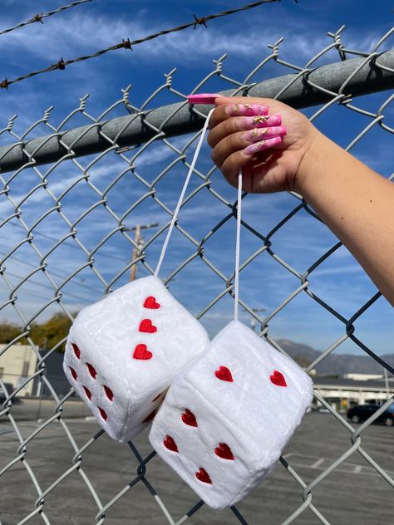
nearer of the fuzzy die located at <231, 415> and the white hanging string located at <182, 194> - the fuzzy die
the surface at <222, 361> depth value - 20.9 inches
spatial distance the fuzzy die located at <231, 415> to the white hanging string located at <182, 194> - 7.8 inches
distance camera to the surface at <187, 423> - 20.9 inches
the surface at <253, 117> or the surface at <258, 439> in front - the surface at <258, 439>
